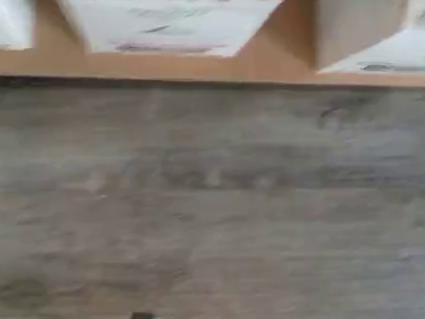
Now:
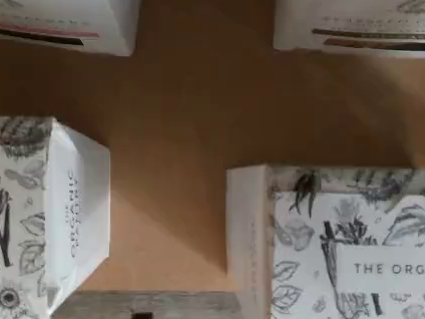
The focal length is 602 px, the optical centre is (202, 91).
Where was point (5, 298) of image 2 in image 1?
out of view
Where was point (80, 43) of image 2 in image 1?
out of view
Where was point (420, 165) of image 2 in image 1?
out of view
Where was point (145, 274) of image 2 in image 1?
[263, 68]
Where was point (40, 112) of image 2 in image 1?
out of view
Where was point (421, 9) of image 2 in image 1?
out of view
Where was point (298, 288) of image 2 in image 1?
out of view
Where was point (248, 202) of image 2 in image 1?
out of view
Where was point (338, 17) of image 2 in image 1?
out of view
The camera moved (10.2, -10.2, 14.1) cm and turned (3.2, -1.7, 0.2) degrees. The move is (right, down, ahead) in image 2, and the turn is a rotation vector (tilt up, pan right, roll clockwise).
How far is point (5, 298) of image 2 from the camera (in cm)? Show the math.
Match in image 1: out of view, so can't triangulate
Depth by eye: about 18.9 cm
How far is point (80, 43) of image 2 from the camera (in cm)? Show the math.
Match in image 1: out of view, so can't triangulate
Depth by eye: about 35.5 cm
